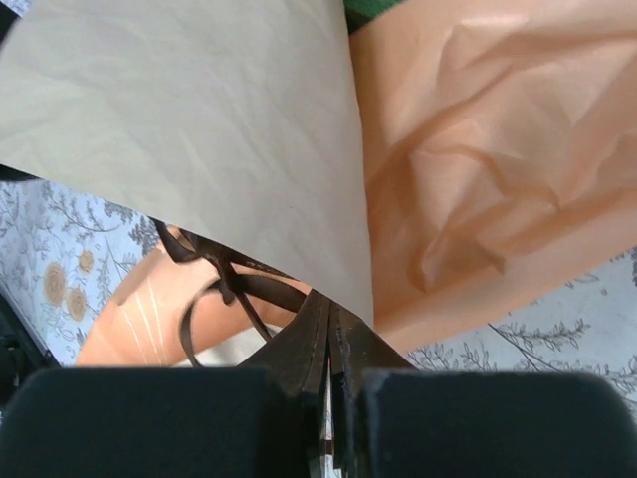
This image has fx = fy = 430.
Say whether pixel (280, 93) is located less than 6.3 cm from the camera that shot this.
no
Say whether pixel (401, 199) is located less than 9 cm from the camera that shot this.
no
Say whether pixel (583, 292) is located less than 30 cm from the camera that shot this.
yes
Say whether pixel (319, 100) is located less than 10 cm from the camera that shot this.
no
